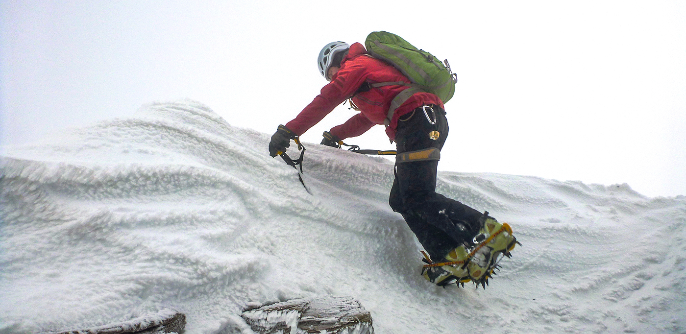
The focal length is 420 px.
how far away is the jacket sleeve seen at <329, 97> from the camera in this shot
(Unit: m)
About 2.36 m
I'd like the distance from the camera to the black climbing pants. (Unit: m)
About 2.22 m
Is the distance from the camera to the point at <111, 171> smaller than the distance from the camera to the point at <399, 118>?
Yep
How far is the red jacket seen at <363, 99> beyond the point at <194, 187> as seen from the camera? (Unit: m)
About 0.38 m
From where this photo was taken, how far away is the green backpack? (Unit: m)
About 2.38 m
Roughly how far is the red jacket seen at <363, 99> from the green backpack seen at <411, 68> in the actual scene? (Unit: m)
About 0.32 m
